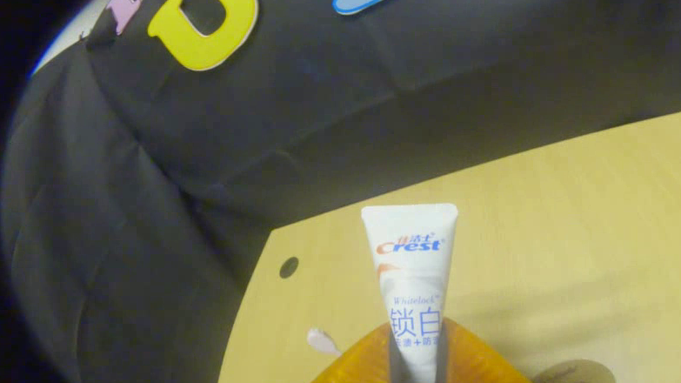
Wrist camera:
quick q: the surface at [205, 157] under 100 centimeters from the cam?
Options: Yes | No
Yes

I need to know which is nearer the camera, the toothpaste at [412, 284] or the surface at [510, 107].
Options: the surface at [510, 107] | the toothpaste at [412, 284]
the toothpaste at [412, 284]

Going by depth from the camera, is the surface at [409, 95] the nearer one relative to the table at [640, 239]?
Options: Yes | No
No

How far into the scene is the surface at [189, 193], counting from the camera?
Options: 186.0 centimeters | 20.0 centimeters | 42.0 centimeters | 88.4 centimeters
88.4 centimeters

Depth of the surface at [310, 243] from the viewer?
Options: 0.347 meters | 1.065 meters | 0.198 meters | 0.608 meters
0.608 meters

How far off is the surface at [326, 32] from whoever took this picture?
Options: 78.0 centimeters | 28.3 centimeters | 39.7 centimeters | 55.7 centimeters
39.7 centimeters

